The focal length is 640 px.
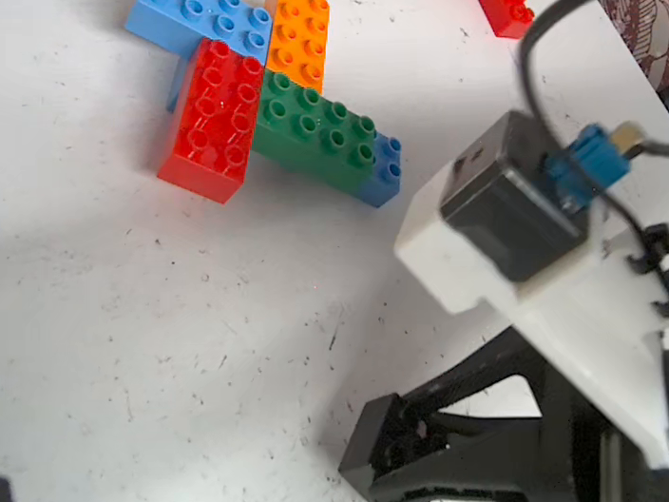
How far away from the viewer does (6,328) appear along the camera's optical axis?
23.0 cm

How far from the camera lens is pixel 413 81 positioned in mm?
420

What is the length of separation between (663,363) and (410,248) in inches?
3.54

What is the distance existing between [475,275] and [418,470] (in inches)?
3.45

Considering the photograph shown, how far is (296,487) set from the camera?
0.273m

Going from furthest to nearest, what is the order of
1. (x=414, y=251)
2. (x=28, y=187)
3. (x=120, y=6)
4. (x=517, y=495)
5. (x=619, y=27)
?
(x=619, y=27) > (x=120, y=6) > (x=28, y=187) > (x=517, y=495) > (x=414, y=251)

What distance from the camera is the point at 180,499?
0.246 metres

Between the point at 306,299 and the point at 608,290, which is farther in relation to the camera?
the point at 306,299

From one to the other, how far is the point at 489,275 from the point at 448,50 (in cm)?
31.8

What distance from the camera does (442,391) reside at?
26.1 centimetres

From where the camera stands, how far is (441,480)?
0.746ft

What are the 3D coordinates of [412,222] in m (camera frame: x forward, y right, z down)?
(0.183, 0.022, -0.009)

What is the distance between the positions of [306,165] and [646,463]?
0.178 meters

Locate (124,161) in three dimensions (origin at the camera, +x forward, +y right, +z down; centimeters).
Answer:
(27.7, -9.2, -3.8)

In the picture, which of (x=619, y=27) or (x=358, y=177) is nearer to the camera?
(x=358, y=177)

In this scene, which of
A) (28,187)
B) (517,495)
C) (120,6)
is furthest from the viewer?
(120,6)

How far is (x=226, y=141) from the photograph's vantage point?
26.5cm

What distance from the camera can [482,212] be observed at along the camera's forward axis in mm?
167

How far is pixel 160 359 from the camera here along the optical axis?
0.258m

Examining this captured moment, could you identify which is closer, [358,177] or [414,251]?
[414,251]

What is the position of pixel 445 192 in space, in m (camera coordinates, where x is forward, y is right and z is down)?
(0.177, 0.030, -0.016)

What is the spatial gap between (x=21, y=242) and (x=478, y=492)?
18.0 cm

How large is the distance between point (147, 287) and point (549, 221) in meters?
0.166
